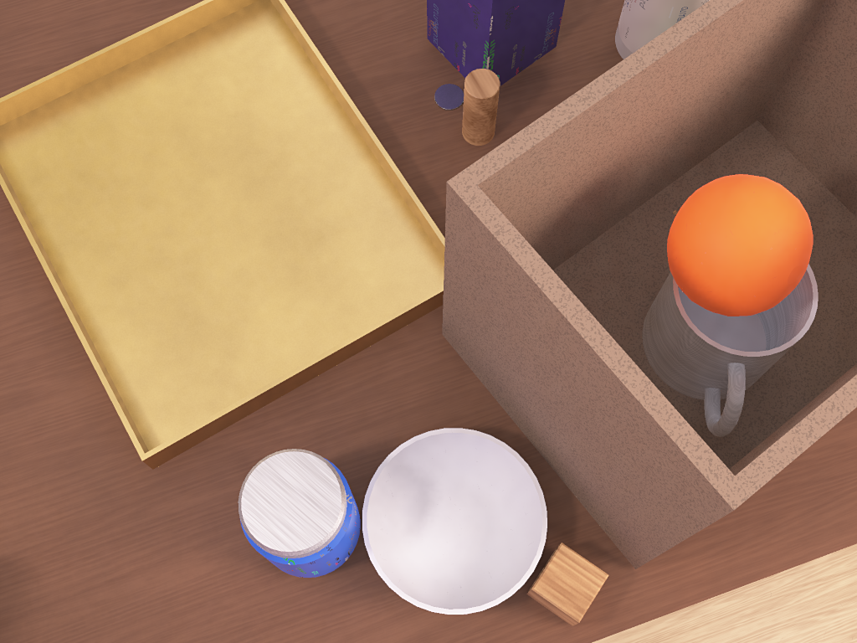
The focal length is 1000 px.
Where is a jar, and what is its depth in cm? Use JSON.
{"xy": [300, 512], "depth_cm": 55.2}
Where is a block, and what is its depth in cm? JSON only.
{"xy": [567, 584], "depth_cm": 59.7}
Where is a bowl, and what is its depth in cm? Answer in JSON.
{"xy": [454, 521], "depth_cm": 64.0}
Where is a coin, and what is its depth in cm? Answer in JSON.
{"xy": [449, 97], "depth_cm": 75.2}
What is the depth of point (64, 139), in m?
0.739
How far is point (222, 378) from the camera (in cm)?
67.4
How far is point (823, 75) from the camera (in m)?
0.656
